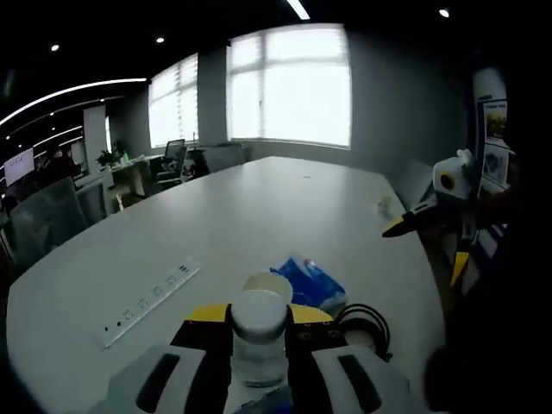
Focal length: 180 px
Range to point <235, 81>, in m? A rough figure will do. 2.1
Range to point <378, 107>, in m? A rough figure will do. 1.4
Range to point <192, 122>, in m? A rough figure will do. 2.9
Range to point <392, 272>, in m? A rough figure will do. 0.4
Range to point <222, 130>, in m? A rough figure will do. 2.6
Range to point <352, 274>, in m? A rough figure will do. 0.4
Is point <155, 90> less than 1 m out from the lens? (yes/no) No
